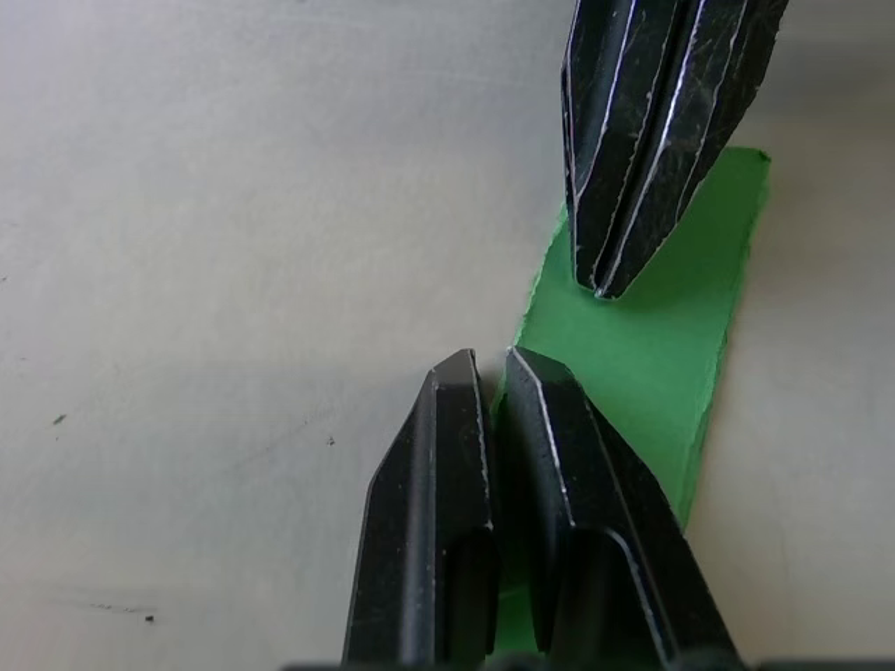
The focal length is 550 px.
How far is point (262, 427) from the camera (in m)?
0.100
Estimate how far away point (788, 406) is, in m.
0.095
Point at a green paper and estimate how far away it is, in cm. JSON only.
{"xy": [645, 352], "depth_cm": 10.0}
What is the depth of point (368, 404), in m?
0.100
